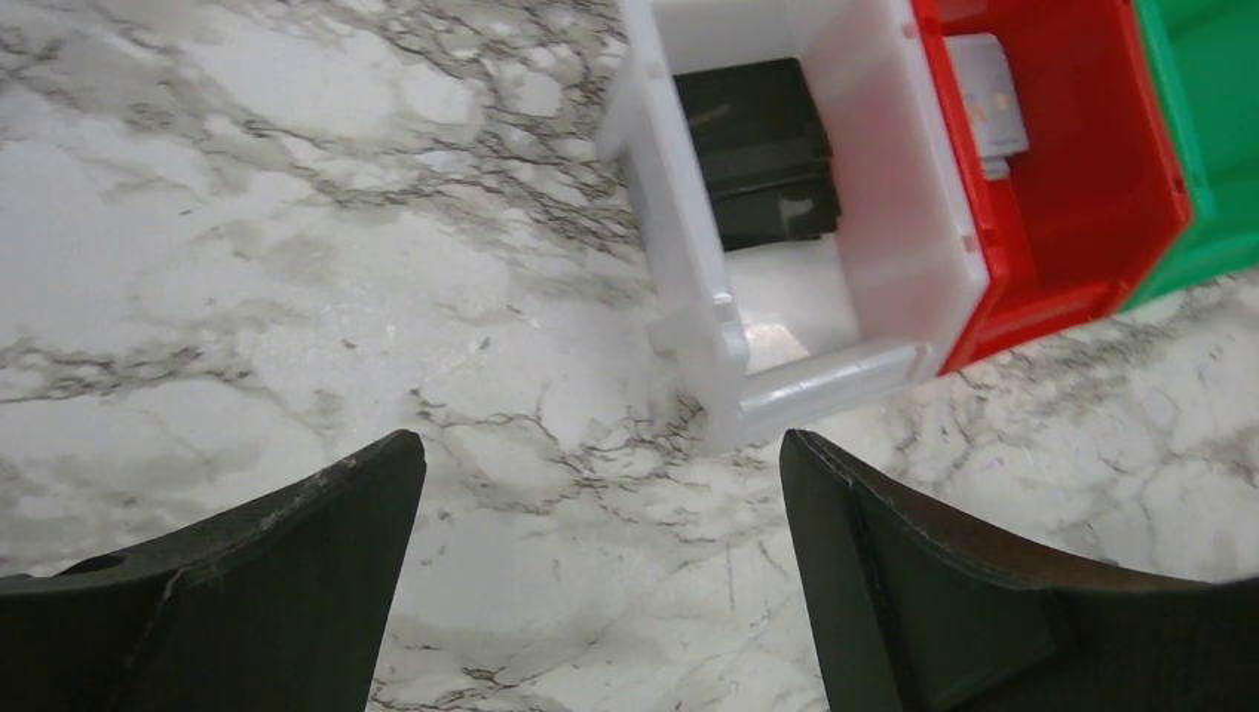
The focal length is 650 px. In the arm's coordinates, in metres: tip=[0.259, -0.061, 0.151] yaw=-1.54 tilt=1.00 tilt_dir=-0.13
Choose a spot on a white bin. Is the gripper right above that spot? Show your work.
White bin: pixel (802, 325)
Spot straight below the gripper: (536, 440)
Gap right in the image ≈ 0.130 m
Gap up in the image ≈ 0.056 m
Image right, in the arm's axes = (cos(yaw), sin(yaw)) = (cos(-1.54), sin(-1.54)) = (0.031, -1.000)
Image up, in the arm's axes = (-sin(yaw), cos(yaw)) = (1.000, 0.031)
Move = gap right · image right + gap up · image up = 0.130 · (0.031, -1.000) + 0.056 · (1.000, 0.031) = (0.060, -0.128) m
New position = tip + move = (0.259, -0.061) + (0.060, -0.128) = (0.319, -0.189) m
Distance to move = √(0.060² + (-0.128)²) = 0.141 m
Lined up (within 0.02 m)? 0.141 ≥ 0.02, so no
